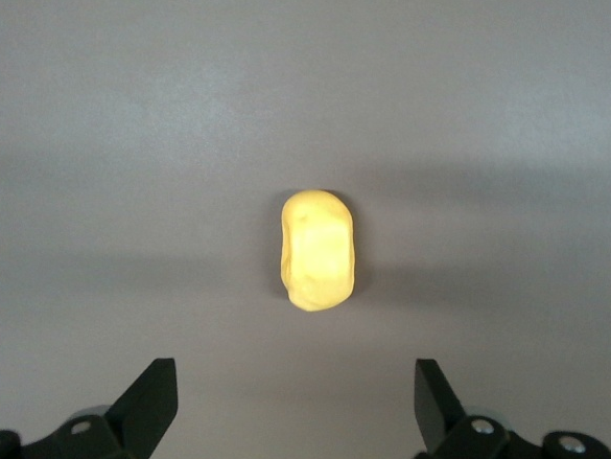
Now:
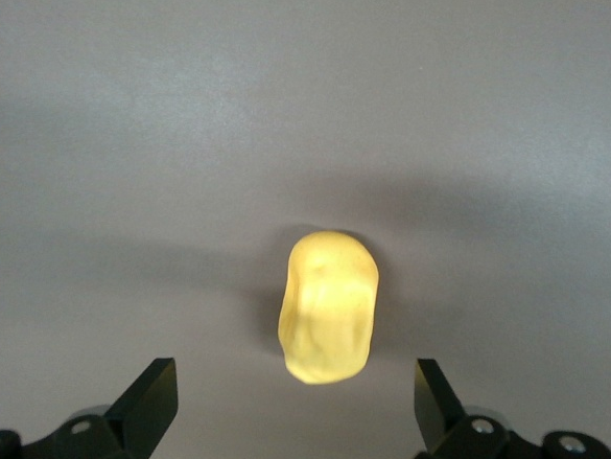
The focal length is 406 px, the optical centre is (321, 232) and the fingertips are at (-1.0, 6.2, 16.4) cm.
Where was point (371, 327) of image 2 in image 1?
[351, 258]
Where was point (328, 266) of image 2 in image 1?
[309, 214]
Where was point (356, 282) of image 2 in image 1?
[333, 224]
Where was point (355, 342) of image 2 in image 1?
[339, 271]
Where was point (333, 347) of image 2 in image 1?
[322, 277]
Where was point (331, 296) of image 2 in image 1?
[315, 237]
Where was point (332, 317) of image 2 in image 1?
[318, 253]
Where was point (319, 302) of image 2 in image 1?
[306, 243]
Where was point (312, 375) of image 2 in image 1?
[310, 303]
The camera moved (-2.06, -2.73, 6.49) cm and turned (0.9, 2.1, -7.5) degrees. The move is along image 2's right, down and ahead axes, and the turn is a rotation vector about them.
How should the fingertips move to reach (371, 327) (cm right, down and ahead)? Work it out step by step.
Same point in image 1: (351, 258)
Lens distortion: small
With the camera's turn undone = (351, 258) rotated by (-0.9, -2.1, 7.5) degrees = (332, 267)
Shift in y = 267 − 327 = -60 px
Pixels from centre = 267 − 232 = 35 px
Depth = (focal length × move down − pixels from centre × move ahead) / shift = (406 × (-2.73) − 35 × 6.49) / (-60) = (-1108.38 − 227.15) / (-60) = -1335.53 / (-60) = 22.3 cm
Right of the camera = (x − centre x) × depth / focal length = (371 − 321) × 22.3 / 406 = 2.7 cm
Down from the camera = (y − centre y) × depth / focal length = (327 − 232) × 22.3 / 406 = 5.2 cm
Offset = (right, down, depth) − fingertips = (2.7, 5.2, 22.3) − (-1.0, 6.2, 16.4) = (3.7, -1.0, 5.9) cm
Would the fingertips close on that exact spot? no
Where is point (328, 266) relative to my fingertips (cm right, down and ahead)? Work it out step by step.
Same point in image 1: (309, 214)
Lens distortion: small
With the camera's turn undone = (309, 214) rotated by (-0.9, -2.1, 7.5) degrees = (296, 218)
Shift in y = 218 − 266 = -48 px
Pixels from centre = 218 − 232 = -14 px
Depth = (focal length × move down − pixels from centre × move ahead) / shift = (406 × (-2.73) − (-14) × 6.49) / (-48) = (-1108.38 − (-90.86)) / (-48) = -1017.52 / (-48) = 21.2 cm
Right of the camera = (x − centre x) × depth / focal length = (328 − 321) × 21.2 / 406 = 0.4 cm
Down from the camera = (y − centre y) × depth / focal length = (266 − 232) × 21.2 / 406 = 1.8 cm
Offset = (right, down, depth) − fingertips = (0.4, 1.8, 21.2) − (-1.0, 6.2, 16.4) = (1.4, -4.4, 4.8) cm
Would the fingertips close on that exact spot? no
